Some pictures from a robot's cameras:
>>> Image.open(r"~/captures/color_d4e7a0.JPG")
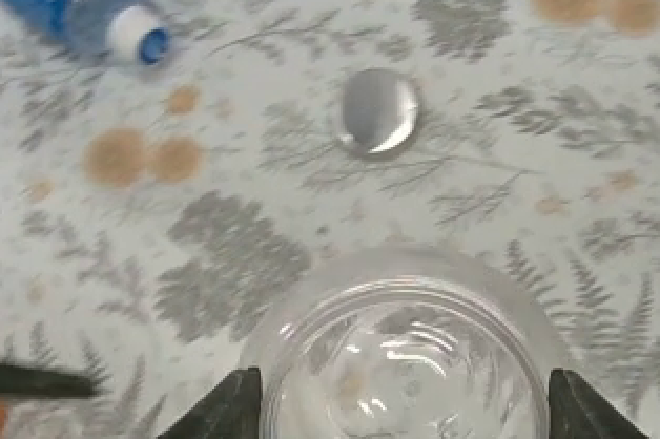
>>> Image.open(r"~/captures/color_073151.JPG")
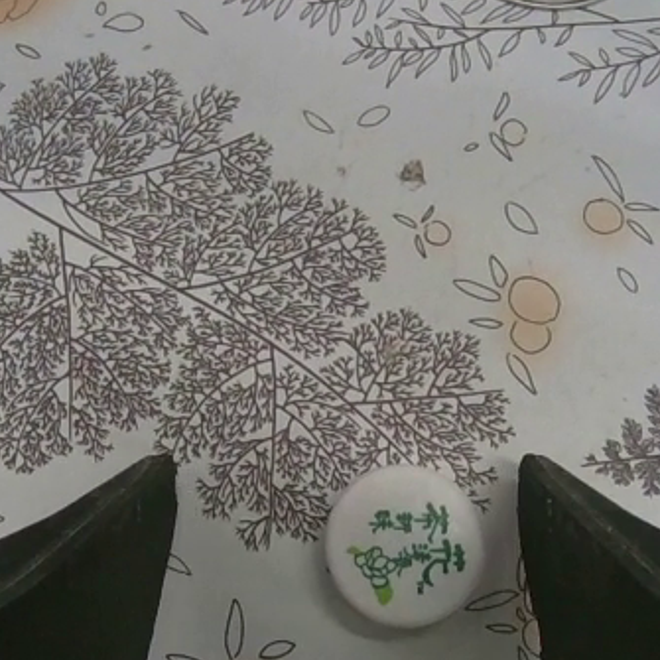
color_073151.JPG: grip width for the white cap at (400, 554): 2.9 centimeters.
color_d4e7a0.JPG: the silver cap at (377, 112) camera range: 47.5 centimeters.
